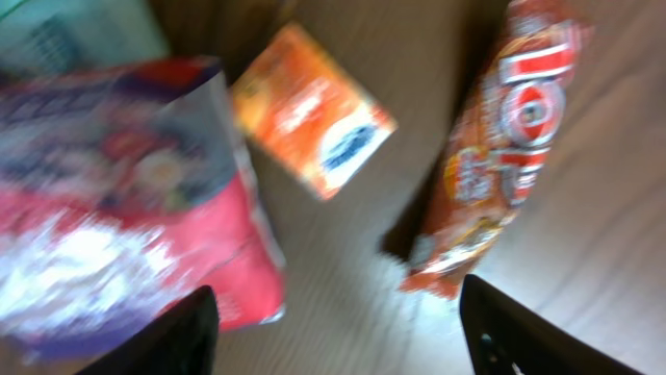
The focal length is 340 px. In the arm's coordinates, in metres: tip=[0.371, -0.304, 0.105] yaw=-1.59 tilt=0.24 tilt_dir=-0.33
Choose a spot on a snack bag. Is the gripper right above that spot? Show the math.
Snack bag: at (310, 118)
Going straight down, the gripper lands at: (316, 207)
Gap right in the image ≈ -0.004 m
Gap up in the image ≈ 0.053 m
Image right, in the arm's axes = (cos(yaw), sin(yaw)) = (cos(-1.59), sin(-1.59)) = (-0.019, -1.000)
Image up, in the arm's axes = (-sin(yaw), cos(yaw)) = (1.000, -0.019)
Move = gap right × image right + gap up × image up = -0.004 × (-0.019, -1.000) + 0.053 × (1.000, -0.019) = (0.053, 0.003) m
Goal = tip + move = (0.371, -0.304) + (0.053, 0.003) = (0.424, -0.301) m
Length of the move = √(0.053² + 0.003²) = 0.053 m
Lined up (within 0.02 m)? 0.053 ≥ 0.02, so no
